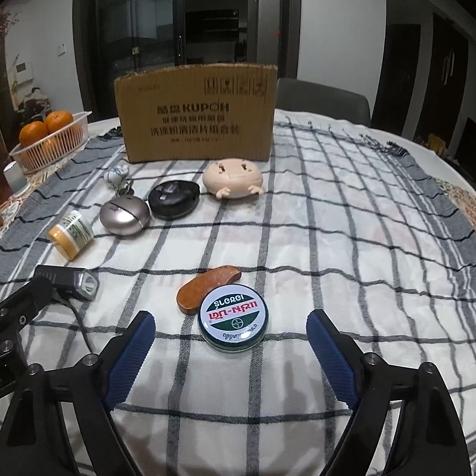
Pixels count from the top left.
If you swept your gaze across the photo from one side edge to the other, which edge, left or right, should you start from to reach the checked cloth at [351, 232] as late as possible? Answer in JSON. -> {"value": "left"}
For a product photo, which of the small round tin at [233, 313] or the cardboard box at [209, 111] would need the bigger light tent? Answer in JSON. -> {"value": "the cardboard box"}
